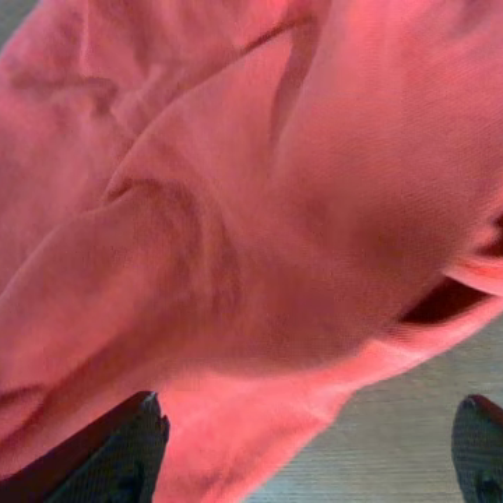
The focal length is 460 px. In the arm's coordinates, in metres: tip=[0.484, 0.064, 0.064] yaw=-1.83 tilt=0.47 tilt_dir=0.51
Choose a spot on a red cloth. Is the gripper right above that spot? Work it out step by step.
Red cloth: pixel (250, 175)
Spot straight below the gripper: (351, 358)
Gap right in the picture ≈ -0.034 m
Gap up in the picture ≈ 0.053 m
Picture right, in the arm's axes = (cos(yaw), sin(yaw)) = (cos(-1.83), sin(-1.83)) = (-0.256, -0.967)
Picture up, in the arm's axes = (-sin(yaw), cos(yaw)) = (0.967, -0.256)
Move = gap right × picture right + gap up × picture up = -0.034 × (-0.256, -0.967) + 0.053 × (0.967, -0.256) = (0.060, 0.019) m
Target = tip + move = (0.484, 0.064) + (0.060, 0.019) = (0.544, 0.083) m
Distance to move = √(0.060² + 0.019²) = 0.063 m
Lined up (within 0.02 m)? 0.063 ≥ 0.02, so no
